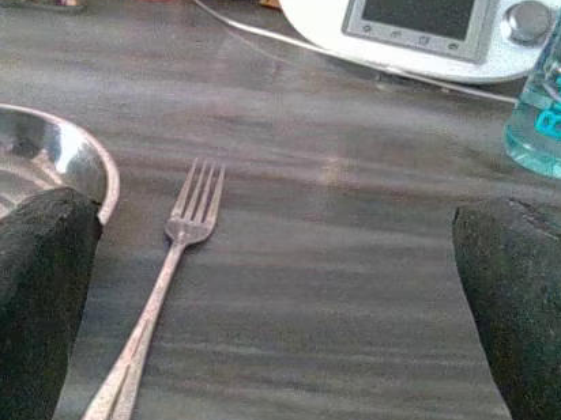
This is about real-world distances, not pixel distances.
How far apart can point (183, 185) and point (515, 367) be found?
244mm

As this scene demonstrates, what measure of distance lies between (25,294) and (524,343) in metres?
0.068

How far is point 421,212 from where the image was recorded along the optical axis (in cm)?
33.7

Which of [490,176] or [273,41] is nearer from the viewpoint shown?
[490,176]

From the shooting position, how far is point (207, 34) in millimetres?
527

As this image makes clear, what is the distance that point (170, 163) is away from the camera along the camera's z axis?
325 millimetres

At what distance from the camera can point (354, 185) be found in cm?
34.8

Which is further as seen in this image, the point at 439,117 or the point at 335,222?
the point at 439,117

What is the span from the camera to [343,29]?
19.50 inches

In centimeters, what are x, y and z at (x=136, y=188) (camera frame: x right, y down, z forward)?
(-7.9, -1.2, 29.6)

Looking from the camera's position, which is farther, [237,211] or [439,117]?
[439,117]

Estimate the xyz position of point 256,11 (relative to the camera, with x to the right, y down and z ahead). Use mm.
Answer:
(-27, -222, 607)

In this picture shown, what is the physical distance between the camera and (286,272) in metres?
0.268

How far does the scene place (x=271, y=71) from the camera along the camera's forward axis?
481 mm

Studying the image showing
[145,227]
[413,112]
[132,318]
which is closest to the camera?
[132,318]

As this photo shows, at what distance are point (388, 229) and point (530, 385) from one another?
9.39 inches

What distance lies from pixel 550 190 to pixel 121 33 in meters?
0.377

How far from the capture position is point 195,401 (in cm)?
20.0

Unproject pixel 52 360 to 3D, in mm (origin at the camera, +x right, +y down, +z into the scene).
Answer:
(-32, 21, 75)

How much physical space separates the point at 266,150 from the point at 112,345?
0.187 meters

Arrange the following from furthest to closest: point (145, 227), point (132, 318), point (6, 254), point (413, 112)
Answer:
point (413, 112) > point (145, 227) > point (132, 318) > point (6, 254)

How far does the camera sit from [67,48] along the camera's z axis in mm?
444

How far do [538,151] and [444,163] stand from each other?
0.067m
